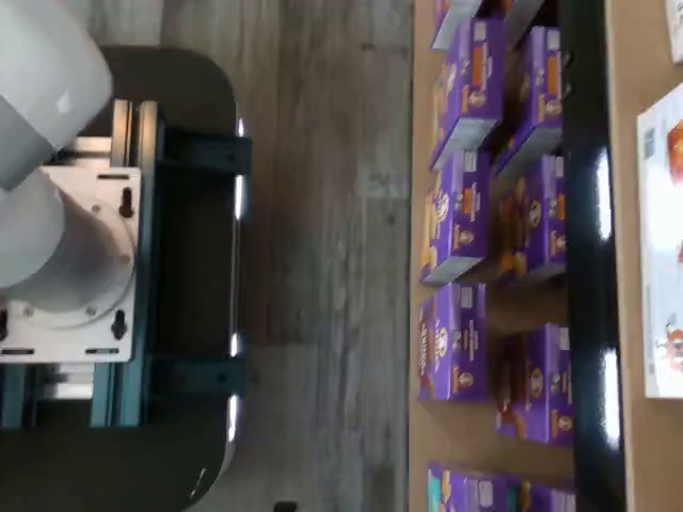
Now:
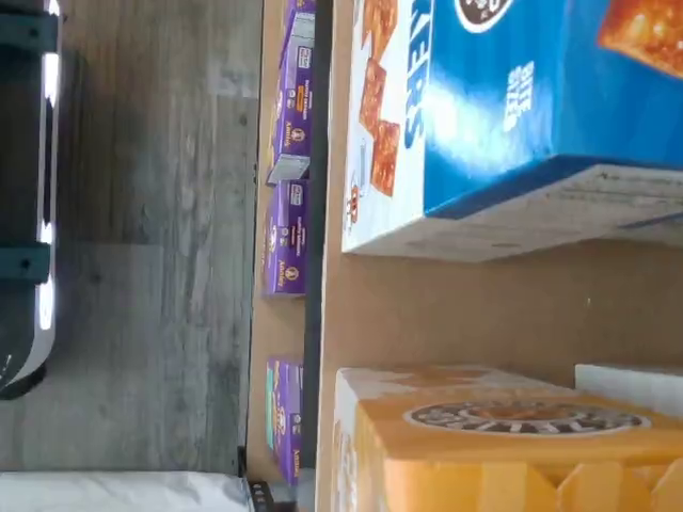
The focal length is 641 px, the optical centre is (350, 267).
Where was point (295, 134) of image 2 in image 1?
[463, 237]
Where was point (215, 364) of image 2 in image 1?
[368, 469]
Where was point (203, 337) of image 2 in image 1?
[357, 440]
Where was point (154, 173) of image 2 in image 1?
[308, 275]
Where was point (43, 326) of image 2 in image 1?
[229, 439]
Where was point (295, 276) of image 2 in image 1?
[469, 383]
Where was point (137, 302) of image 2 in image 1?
[293, 403]
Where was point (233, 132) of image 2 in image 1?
[382, 232]
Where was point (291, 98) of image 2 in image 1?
[459, 201]
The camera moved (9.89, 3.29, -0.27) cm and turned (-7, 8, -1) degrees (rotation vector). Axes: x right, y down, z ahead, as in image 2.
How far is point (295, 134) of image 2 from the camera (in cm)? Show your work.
Match in image 1: (463, 237)
Lens distortion: small
Corrected for the turn = (463, 237) rotated by (7, -8, 1) degrees = (374, 160)
Shift in x = 374 - 295 = 79 px
Pixels from centre = 374 - 350 = 24 px
Depth = (focal length * move right - pixels from centre * move ahead) / shift = (641 * 9.89 - 24 * (-0.27)) / 79 = (6339.49 - (-6.48)) / 79 = 6345.97 / 79 = 80.3 cm
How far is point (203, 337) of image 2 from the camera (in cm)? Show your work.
Match in image 1: (357, 440)
Lens distortion: small
Corrected for the turn = (357, 440) rotated by (7, -8, 1) degrees = (266, 359)
Shift in x = 266 - 203 = 63 px
Pixels from centre = 266 - 350 = -84 px
Depth = (focal length * move right - pixels from centre * move ahead) / shift = (641 * 9.89 - (-84) * (-0.27)) / 63 = (6339.49 - 22.68) / 63 = 6316.81 / 63 = 100.3 cm
